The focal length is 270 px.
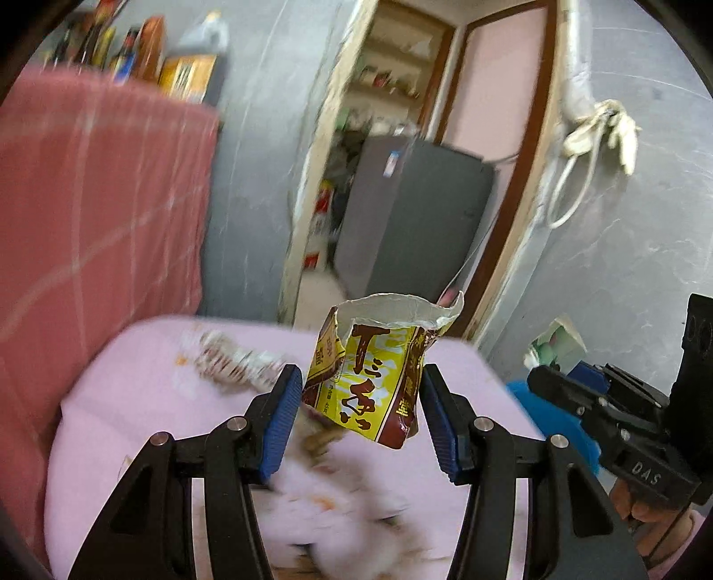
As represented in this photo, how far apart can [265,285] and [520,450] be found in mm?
695

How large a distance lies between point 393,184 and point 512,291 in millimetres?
632

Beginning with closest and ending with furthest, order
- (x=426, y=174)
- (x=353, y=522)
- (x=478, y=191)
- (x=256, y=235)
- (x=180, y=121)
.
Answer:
1. (x=353, y=522)
2. (x=180, y=121)
3. (x=256, y=235)
4. (x=426, y=174)
5. (x=478, y=191)

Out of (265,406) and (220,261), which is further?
(220,261)

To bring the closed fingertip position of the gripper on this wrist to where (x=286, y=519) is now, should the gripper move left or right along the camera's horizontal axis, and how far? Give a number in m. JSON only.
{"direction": "left", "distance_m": 0.044}

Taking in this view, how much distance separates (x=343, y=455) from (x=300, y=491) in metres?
0.05

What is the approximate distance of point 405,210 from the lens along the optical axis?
106.0cm

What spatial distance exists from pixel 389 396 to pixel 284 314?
0.68 m

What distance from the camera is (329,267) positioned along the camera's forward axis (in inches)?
66.83

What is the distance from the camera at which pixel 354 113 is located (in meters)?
1.50

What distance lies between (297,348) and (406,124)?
195.8 centimetres

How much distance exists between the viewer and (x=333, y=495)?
0.485 feet

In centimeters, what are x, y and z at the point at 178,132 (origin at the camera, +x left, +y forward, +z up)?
(23.1, 24.4, 21.6)

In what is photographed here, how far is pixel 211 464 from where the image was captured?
0.184ft

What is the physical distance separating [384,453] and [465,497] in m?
0.08

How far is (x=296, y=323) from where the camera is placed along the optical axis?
117.1cm

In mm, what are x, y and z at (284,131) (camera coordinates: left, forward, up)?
(161, 503, 372)

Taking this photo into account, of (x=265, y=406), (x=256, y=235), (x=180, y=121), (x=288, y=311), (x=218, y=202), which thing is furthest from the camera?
(x=288, y=311)

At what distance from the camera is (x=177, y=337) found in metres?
0.23

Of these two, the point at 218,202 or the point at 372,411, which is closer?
the point at 372,411

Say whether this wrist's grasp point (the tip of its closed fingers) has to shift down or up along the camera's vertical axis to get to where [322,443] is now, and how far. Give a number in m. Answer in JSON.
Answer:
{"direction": "down", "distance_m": 0.077}

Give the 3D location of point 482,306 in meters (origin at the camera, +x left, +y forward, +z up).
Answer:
(-0.483, 0.982, -0.021)

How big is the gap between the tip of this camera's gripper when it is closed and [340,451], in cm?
10.3

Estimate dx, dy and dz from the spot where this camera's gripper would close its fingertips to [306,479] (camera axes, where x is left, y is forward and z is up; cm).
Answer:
(3.5, 2.5, -8.6)

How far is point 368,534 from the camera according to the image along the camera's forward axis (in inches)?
4.92

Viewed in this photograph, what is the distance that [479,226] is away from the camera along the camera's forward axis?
1.20 m

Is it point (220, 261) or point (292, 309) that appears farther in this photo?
point (292, 309)
